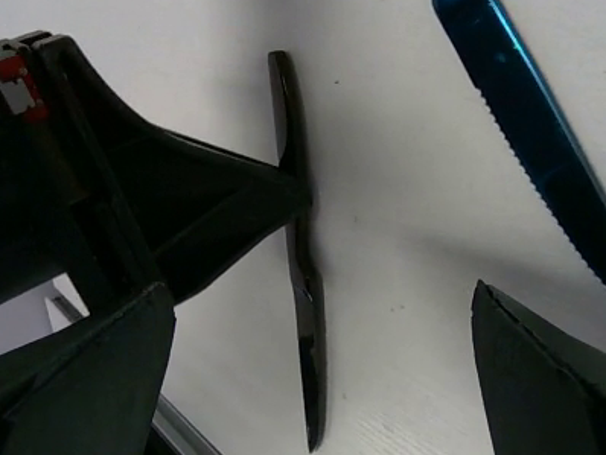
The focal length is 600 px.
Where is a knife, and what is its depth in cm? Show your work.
Position in the image: (501, 67)
Edge pixels: (489, 107), (544, 78)
Span in pixels = sqrt((544 - 489)**2 + (107 - 78)**2) = 62 px
True span ~ 1.9 cm
Distance = focal length * true span / span in pixels = 600 * 1.9 / 62 = 18.4 cm
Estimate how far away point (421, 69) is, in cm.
20.2
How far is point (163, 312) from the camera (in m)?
0.141
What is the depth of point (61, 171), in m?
0.185
